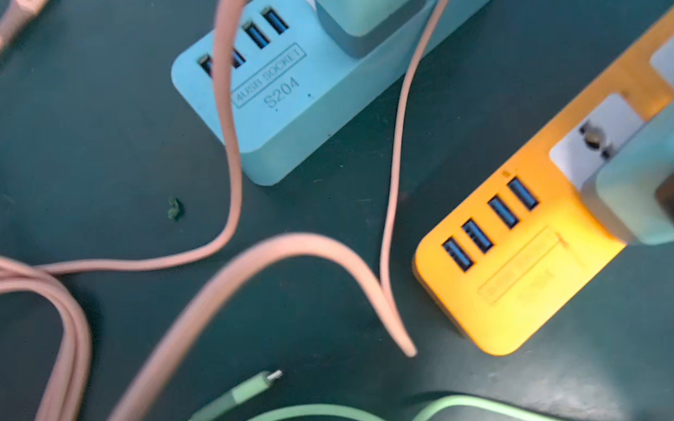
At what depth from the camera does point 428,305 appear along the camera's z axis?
0.149 metres

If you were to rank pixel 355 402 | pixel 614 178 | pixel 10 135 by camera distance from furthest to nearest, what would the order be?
pixel 10 135 → pixel 355 402 → pixel 614 178

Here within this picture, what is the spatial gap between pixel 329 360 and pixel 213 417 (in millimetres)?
48

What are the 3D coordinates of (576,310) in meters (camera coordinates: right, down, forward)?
(0.104, 0.040, 0.141)

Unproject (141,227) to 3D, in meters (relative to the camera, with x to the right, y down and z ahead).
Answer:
(-0.082, 0.008, 0.172)

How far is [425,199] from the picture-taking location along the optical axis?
159 mm

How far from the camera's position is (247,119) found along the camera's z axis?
14.6cm

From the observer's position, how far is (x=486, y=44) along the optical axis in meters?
0.175

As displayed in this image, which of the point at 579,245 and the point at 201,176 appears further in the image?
the point at 201,176

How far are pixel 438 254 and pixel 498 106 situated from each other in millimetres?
84

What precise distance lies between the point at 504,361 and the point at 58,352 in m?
0.183

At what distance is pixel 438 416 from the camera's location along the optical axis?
0.138m

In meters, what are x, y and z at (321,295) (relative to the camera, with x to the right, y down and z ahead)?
(-0.005, 0.034, 0.155)

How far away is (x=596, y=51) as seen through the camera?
0.168 meters

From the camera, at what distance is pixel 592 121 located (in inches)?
4.79

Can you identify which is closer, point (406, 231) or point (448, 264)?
point (448, 264)

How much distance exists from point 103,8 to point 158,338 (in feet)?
0.495

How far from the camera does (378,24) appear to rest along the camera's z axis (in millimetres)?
136

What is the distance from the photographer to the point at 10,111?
0.193 m

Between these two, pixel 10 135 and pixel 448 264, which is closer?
pixel 448 264

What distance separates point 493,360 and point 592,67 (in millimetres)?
141

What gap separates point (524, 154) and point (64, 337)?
19.0cm

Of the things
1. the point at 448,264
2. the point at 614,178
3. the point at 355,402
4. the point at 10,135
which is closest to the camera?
the point at 614,178
